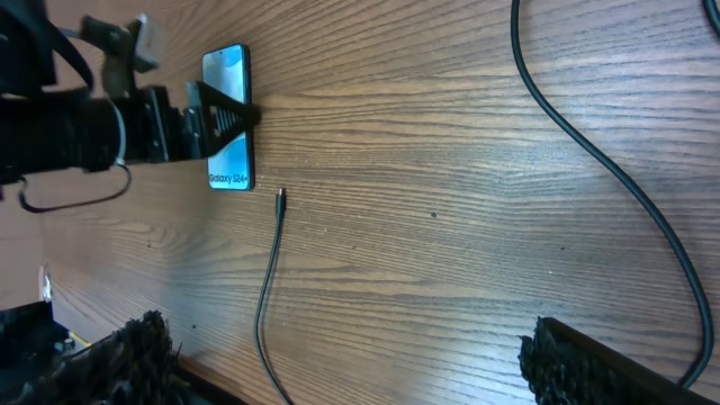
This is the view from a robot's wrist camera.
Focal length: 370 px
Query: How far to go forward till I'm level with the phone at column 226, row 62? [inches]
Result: approximately 13.7 in
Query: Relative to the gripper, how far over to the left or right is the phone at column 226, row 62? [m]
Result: 0.143 m to the left
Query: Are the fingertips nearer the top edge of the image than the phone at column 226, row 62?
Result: no
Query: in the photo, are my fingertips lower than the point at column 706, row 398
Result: no
